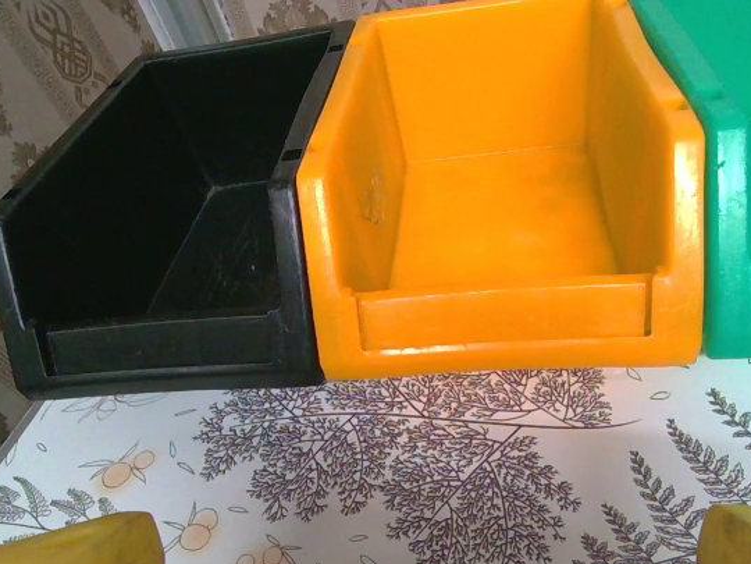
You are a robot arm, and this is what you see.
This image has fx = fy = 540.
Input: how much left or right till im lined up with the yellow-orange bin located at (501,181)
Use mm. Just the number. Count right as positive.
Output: +41
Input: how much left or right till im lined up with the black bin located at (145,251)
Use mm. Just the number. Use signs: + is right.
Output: -137
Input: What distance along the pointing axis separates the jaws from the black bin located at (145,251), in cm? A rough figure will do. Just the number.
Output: 19
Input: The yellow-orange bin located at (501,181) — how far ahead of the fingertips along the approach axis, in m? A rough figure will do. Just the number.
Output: 0.22
